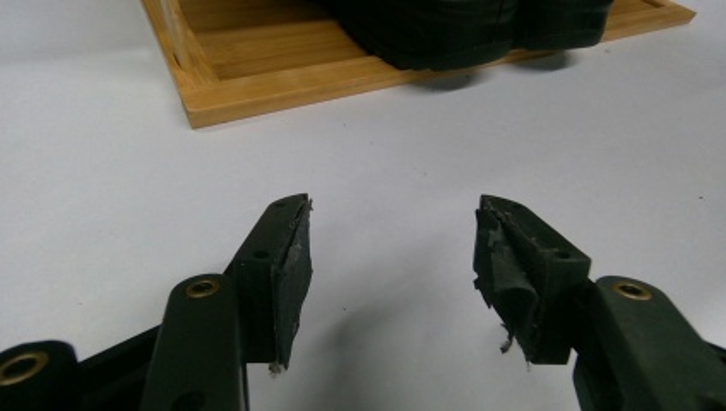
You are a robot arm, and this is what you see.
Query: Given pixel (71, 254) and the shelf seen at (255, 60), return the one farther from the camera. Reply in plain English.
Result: Between the shelf seen at (255, 60) and pixel (71, 254), the one that lies farther from the camera is the shelf seen at (255, 60).
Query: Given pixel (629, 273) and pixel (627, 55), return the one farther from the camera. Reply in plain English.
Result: Between pixel (627, 55) and pixel (629, 273), the one that lies farther from the camera is pixel (627, 55).
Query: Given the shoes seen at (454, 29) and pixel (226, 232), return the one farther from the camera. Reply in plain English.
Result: Between pixel (226, 232) and the shoes seen at (454, 29), the one that lies farther from the camera is the shoes seen at (454, 29).
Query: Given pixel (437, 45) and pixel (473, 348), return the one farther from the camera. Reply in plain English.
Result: Between pixel (473, 348) and pixel (437, 45), the one that lies farther from the camera is pixel (437, 45).
